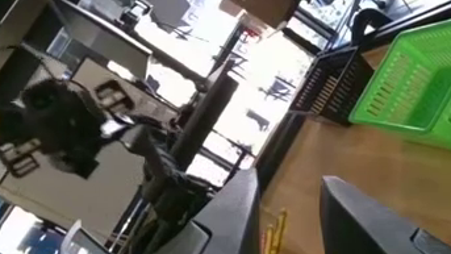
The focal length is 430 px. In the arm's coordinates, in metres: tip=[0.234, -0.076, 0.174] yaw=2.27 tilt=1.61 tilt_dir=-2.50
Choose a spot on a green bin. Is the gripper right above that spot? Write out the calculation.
Green bin: pixel (449, 63)
Going straight down, the gripper lands: below the picture
Offset right in the picture ≈ 0.084 m
Offset up in the picture ≈ 0.332 m
Picture right, in the arm's axes = (cos(yaw), sin(yaw)) = (cos(2.27), sin(2.27)) = (-0.644, 0.765)
Picture up, in the arm's axes = (-sin(yaw), cos(yaw)) = (-0.765, -0.644)
Move = offset right × picture right + offset up × picture up = 0.084 × (-0.644, 0.765) + 0.332 × (-0.765, -0.644) = (-0.308, -0.150) m
Goal = tip + move = (0.234, -0.076) + (-0.308, -0.150) = (-0.074, -0.226) m
Length of the move = √((-0.308)² + (-0.150)²) = 0.343 m
Lined up (within 0.02 m)? 0.343 ≥ 0.02, so no
